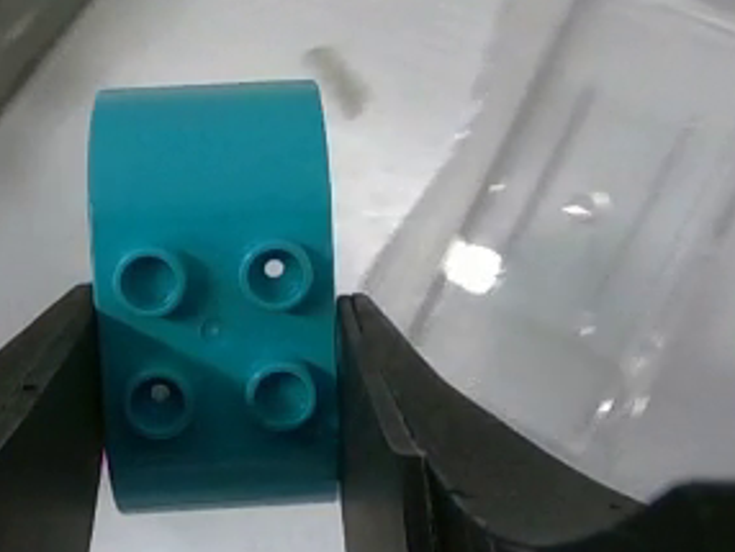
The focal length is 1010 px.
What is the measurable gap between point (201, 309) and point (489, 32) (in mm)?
239

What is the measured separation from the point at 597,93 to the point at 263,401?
23.2cm

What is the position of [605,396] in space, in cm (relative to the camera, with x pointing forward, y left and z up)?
(33.1, -7.4, -3.7)

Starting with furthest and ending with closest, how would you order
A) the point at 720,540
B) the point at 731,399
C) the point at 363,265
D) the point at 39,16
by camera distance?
the point at 39,16, the point at 363,265, the point at 731,399, the point at 720,540

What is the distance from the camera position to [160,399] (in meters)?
0.132

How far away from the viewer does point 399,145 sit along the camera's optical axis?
1.150ft

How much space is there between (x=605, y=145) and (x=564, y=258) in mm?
39

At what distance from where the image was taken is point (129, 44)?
38.0 cm

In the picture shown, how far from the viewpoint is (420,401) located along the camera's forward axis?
4.05 inches

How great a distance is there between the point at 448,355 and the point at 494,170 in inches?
2.50

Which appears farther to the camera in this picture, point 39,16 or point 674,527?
point 39,16

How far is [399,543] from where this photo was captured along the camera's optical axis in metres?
0.078

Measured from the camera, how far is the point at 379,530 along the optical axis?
92 millimetres

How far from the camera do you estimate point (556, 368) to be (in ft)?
1.098

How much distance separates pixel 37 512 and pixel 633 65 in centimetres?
27.5

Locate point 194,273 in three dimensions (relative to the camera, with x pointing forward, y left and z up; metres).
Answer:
(0.129, 0.023, 0.000)

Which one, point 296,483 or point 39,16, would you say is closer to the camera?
point 296,483

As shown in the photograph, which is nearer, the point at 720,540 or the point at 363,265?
the point at 720,540

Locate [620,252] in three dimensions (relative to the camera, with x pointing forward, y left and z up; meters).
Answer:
(0.330, -0.079, 0.008)

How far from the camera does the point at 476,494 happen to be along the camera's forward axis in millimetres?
80

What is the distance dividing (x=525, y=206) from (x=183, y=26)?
14.5cm

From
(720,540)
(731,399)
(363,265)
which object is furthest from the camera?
(363,265)

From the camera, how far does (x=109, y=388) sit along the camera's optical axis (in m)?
0.131
